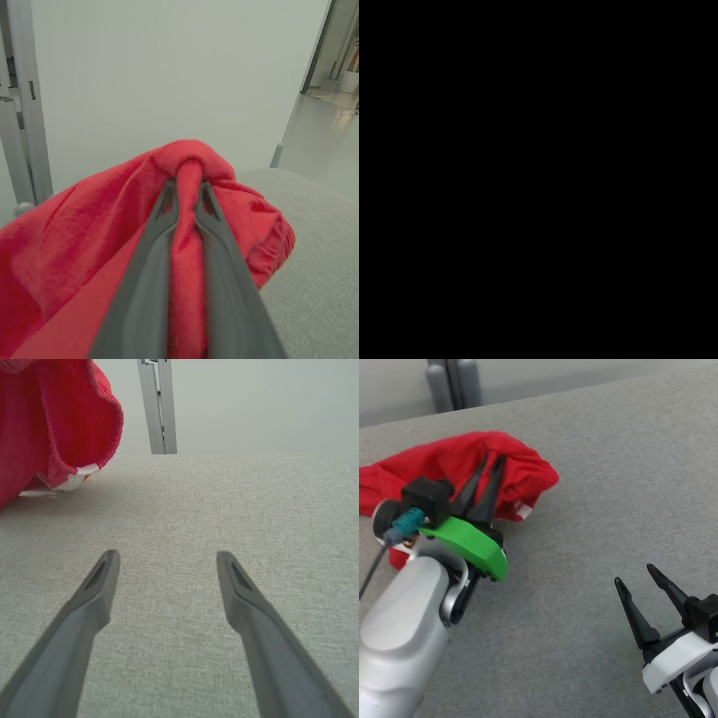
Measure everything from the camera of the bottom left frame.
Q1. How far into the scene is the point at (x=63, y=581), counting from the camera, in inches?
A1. 7.7 in

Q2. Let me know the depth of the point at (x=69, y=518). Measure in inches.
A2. 10.1 in

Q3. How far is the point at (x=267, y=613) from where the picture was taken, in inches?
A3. 3.0 in

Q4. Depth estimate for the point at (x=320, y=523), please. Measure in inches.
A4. 9.1 in

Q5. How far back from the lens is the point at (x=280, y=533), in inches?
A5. 8.7 in

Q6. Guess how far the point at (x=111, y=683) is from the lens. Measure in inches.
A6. 5.5 in

